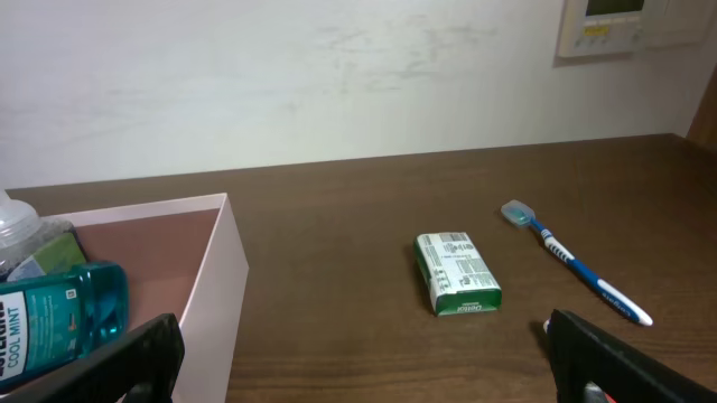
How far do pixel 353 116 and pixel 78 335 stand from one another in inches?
17.86

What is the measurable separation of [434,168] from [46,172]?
65.8 cm

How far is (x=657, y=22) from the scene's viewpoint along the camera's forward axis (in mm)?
542

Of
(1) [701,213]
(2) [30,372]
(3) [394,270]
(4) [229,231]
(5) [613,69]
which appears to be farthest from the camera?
(5) [613,69]

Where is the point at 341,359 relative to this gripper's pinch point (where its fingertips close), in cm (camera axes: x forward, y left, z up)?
(18.8, 1.1, -9.0)

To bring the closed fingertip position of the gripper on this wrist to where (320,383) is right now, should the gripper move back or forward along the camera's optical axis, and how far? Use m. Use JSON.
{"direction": "forward", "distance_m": 0.172}

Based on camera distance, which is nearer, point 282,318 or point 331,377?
point 331,377

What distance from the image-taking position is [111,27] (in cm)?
51.8

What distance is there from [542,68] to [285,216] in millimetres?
464

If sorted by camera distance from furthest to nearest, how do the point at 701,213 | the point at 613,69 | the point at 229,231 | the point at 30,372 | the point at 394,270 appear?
the point at 613,69
the point at 701,213
the point at 394,270
the point at 229,231
the point at 30,372

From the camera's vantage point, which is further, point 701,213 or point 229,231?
point 701,213

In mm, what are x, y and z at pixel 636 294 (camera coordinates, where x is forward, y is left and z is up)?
(318, -249, -84)

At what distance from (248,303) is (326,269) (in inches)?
3.33

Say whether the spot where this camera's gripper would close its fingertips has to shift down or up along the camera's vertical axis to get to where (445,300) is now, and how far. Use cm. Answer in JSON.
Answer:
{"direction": "down", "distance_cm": 4.9}

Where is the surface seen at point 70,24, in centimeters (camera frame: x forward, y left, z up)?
(51.4, 40.7, 25.2)

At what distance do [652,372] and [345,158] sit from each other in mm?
582

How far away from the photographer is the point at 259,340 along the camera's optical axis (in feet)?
1.00

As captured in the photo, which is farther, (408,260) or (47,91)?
(47,91)

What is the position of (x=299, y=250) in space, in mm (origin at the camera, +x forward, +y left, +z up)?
(414, 63, -57)

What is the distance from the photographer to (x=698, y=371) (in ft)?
0.83

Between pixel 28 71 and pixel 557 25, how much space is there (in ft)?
2.62

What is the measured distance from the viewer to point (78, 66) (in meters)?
0.54

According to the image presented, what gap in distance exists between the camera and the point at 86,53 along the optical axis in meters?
0.53

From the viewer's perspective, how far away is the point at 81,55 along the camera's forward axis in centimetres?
53.4

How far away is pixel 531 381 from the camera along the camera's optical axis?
0.839 feet

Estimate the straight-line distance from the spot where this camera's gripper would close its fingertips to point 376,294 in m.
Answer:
0.26

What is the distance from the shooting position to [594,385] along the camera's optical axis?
7.8cm
